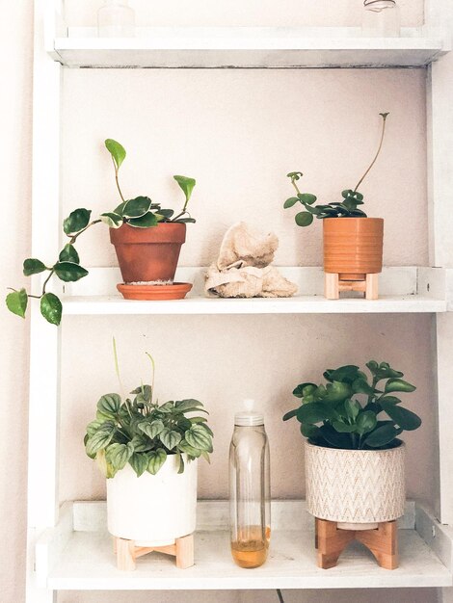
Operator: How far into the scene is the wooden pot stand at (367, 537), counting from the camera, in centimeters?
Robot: Looks like 148.1 centimeters.
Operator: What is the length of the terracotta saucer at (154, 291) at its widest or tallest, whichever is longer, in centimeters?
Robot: Roughly 10.0 centimeters at its longest.
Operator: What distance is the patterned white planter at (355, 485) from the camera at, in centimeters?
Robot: Depth: 145.8 centimeters.
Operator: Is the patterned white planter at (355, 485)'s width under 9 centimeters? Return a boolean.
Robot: false
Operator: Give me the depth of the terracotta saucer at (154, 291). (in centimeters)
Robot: It's roughly 147.8 centimeters from the lens.
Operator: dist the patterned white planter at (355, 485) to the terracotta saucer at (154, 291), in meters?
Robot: Best guess: 0.387 meters.
